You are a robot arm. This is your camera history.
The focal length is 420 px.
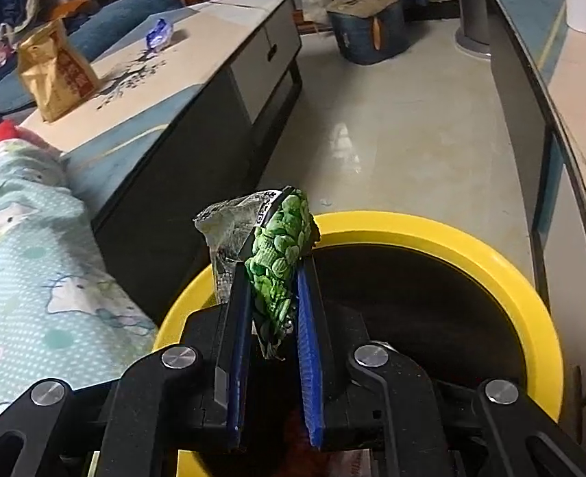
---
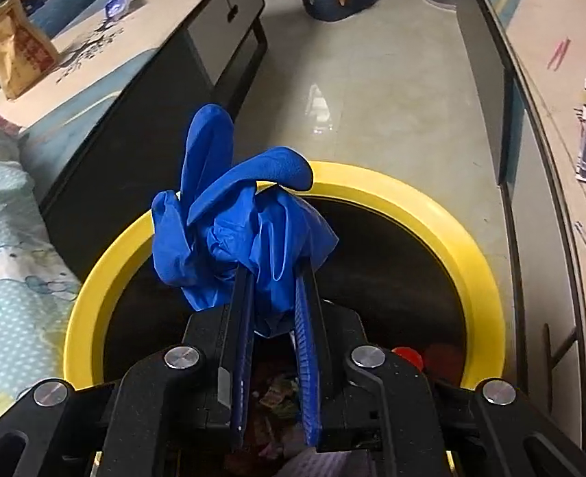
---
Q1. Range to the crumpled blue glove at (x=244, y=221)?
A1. 4.7in.

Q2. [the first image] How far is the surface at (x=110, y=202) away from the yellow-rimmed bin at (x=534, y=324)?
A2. 24.5in.

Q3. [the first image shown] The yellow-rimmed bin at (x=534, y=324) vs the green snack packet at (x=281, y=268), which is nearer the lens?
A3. The green snack packet.

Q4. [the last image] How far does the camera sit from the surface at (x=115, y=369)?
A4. 9.8in.

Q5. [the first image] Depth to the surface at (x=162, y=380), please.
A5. 3.0in.

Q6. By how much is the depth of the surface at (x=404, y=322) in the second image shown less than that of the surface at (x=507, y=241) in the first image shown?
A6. 21.3in.

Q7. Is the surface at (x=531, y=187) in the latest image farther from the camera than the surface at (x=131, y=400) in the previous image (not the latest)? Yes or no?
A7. Yes.

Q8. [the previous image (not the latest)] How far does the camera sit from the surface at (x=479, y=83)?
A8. 52.7in.

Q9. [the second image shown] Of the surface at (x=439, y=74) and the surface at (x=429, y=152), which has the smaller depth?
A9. The surface at (x=429, y=152).

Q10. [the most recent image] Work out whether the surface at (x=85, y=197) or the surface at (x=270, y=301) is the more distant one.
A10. The surface at (x=85, y=197).

